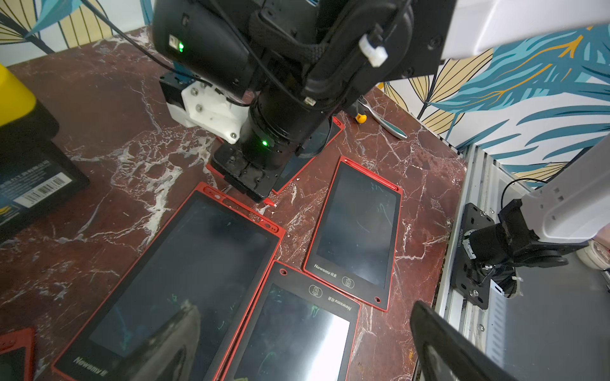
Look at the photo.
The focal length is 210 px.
[INFO] breadth of the slanted tablet at <356, 218>: 5.7 inches
[INFO] length estimate for the slanted tablet at <356, 218>: 8.7 inches
[INFO] greater camera distance (the large tablet at <185, 264>, the slanted tablet at <356, 218>): the slanted tablet
[INFO] range to the glare-lit tablet at <297, 332>: 10.8 inches
